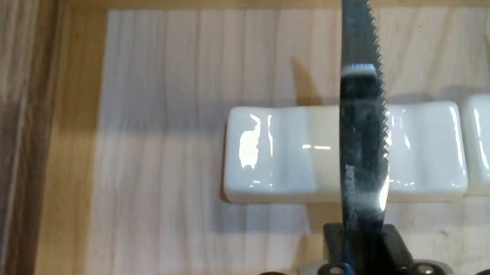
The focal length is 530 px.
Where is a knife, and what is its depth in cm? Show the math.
Pixel: (363, 132)
Endpoints: (340, 123), (385, 123)
Apparent size = 385 - 340 = 45 px
Real size: about 1.5 cm
Distance from the camera = focal length * real size / apparent size = 530 * 1.5 / 45 = 17.7 cm
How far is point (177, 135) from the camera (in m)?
0.262
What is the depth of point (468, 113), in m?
0.235
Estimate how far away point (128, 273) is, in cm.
25.0
